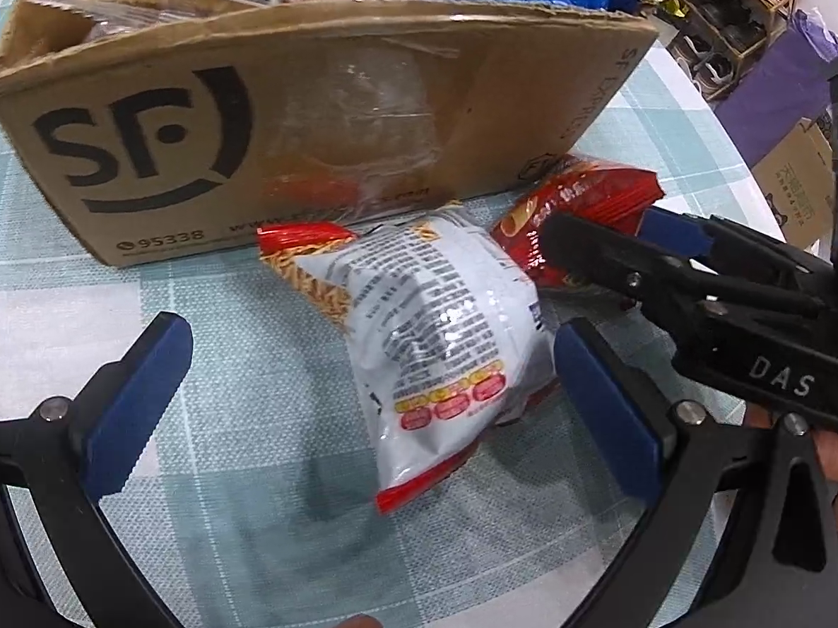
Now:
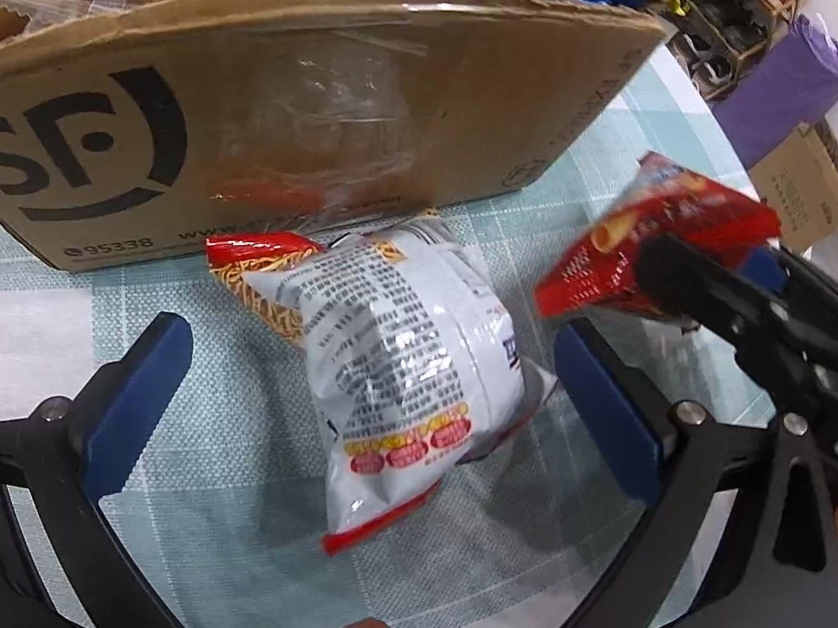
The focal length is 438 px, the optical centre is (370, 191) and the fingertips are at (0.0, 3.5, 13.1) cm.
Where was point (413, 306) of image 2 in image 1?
[451, 276]
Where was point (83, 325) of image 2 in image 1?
[132, 317]
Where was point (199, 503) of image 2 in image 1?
[247, 481]
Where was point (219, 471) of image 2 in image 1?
[267, 449]
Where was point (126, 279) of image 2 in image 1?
[174, 272]
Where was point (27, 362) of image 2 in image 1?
[73, 355]
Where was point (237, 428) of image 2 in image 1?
[284, 407]
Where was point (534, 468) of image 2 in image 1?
[561, 437]
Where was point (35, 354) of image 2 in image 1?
[82, 346]
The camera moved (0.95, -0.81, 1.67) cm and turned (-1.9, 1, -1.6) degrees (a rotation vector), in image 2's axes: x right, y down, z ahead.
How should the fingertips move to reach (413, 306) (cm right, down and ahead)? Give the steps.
Match in image 1: (451, 276)
Lens distortion: small
With the camera's turn undone = (451, 276) rotated by (1.9, -1, 1.6) degrees = (440, 263)
Parallax in y = 263 - 306 = -43 px
Pixels from centre = 263 - 191 = 72 px
Depth = (focal length * move down - pixels from centre * move ahead) / parallax = (438 * (-0.81) - 72 * 1.67) / (-43) = (-354.78 - 120.24) / (-43) = -475.02 / (-43) = 11.0 cm
Right of the camera = (x - centre x) * depth / focal length = (413 - 370) * 11.0 / 438 = 1.1 cm
Down from the camera = (y - centre y) * depth / focal length = (306 - 191) * 11.0 / 438 = 2.9 cm
From the fingertips = (right, down, depth) - fingertips = (1.1, 2.9, 11.0) - (0.0, 3.5, 13.1) = (1.1, -0.6, -2.1) cm
Would the fingertips close on that exact spot? maybe
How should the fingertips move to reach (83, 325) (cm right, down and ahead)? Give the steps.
Match in image 1: (132, 317)
Lens distortion: too large to triangulate
Depth: about 13.2 cm
Right of the camera: about -10.7 cm
Down from the camera: about 5.0 cm
From the fingertips = (right, down, depth) - fingertips = (-10.7, 5.0, 13.2) - (0.0, 3.5, 13.1) = (-10.7, 1.5, 0.1) cm
Would the fingertips close on that exact spot? no
